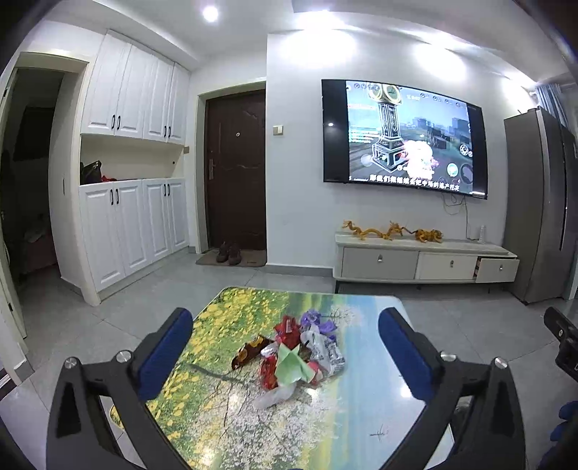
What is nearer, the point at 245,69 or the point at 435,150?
the point at 435,150

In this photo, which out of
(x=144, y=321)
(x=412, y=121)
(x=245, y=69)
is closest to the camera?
(x=144, y=321)

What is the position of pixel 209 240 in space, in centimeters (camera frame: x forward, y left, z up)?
(275.6, 98.8, 3.8)

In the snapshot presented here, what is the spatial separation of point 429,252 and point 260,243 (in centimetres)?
180.1

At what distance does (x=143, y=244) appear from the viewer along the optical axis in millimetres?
1811

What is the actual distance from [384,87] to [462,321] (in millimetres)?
1835

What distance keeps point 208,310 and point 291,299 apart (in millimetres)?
252

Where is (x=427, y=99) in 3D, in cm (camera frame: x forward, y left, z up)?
(125.6, -116.1, 117.8)

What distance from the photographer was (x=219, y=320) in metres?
0.546

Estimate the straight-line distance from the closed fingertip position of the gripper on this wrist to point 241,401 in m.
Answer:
0.305

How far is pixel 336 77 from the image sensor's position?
4.703 feet

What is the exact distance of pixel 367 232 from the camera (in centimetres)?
160.7

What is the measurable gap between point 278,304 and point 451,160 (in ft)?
5.803

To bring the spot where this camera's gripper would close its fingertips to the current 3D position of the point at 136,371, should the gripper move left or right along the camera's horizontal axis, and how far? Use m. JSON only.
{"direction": "left", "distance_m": 0.054}

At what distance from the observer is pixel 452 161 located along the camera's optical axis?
53.13 inches

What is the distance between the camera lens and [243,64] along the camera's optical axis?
185.7cm

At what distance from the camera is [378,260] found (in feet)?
4.869

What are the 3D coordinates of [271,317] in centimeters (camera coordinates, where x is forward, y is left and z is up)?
(56.9, 3.9, -19.7)

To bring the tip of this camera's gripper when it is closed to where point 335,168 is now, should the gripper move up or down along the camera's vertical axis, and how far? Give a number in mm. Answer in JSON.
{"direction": "up", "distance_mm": 600}

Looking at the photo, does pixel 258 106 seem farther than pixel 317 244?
Yes

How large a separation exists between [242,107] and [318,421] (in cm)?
278.0

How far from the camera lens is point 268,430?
24.9 centimetres

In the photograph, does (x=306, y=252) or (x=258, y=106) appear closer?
(x=306, y=252)

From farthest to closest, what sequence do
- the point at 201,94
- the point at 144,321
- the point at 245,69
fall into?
the point at 201,94 > the point at 245,69 > the point at 144,321

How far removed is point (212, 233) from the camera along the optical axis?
8.928 feet

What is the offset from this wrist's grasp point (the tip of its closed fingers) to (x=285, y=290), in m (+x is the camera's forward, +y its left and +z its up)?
(1.576, 0.007, -0.328)

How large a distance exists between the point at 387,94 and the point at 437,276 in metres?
1.486
